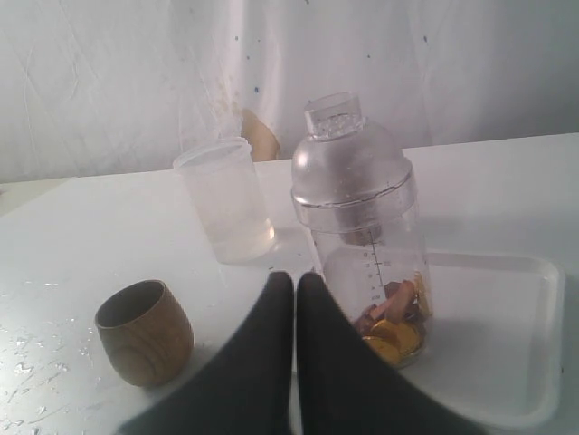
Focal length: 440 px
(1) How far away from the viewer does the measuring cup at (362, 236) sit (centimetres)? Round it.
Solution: roughly 30 cm
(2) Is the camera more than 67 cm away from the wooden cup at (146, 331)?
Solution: no
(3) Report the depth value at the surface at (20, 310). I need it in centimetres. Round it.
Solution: roughly 64 cm
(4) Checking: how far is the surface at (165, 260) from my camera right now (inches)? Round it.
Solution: roughly 26 in
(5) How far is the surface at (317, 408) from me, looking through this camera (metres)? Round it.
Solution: roughly 0.06 m
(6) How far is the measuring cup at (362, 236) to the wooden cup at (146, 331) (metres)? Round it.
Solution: roughly 0.21 m
